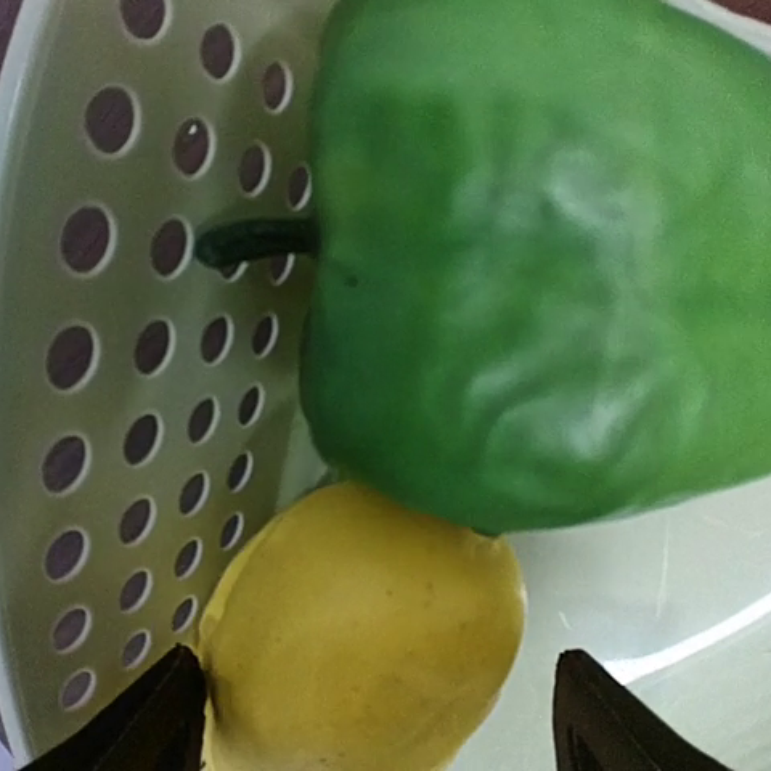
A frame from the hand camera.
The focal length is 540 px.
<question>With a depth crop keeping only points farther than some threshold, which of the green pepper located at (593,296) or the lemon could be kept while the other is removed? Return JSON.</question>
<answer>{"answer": "the lemon"}</answer>
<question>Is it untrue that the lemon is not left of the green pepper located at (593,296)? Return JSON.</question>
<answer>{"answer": "yes"}</answer>
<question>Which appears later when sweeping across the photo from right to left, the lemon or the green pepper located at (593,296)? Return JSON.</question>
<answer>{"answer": "the lemon"}</answer>
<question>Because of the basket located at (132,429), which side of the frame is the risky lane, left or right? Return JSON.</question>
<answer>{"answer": "left"}</answer>
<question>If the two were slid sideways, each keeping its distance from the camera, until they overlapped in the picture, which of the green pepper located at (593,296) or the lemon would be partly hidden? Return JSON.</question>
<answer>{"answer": "the lemon"}</answer>
